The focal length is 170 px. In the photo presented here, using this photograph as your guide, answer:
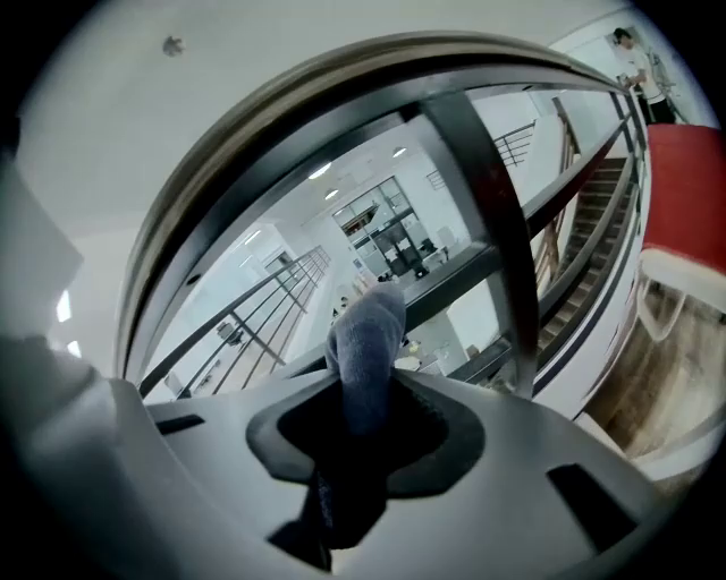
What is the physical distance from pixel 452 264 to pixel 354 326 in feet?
0.52

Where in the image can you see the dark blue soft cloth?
(365, 340)

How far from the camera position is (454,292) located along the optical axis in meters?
0.19

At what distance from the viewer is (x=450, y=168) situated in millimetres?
169

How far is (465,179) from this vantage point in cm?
16.3

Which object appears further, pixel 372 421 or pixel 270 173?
pixel 270 173

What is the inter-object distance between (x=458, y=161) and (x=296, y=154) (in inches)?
6.85

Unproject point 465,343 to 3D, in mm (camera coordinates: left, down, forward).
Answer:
(-1600, 927, 2398)

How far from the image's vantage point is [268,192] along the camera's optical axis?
14.3 centimetres

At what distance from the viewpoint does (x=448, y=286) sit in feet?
0.63

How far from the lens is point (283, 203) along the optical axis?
218.89 inches

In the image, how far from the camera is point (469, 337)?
236.9 centimetres

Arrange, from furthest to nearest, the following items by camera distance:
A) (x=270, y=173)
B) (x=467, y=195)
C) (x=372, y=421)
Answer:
(x=467, y=195)
(x=270, y=173)
(x=372, y=421)

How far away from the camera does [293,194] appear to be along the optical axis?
5.49 metres

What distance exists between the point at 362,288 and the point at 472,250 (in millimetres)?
8870

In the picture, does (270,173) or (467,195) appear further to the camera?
(467,195)

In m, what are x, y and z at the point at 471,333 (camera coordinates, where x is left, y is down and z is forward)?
(-1.659, 0.751, 2.353)

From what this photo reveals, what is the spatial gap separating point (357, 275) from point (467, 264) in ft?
28.93
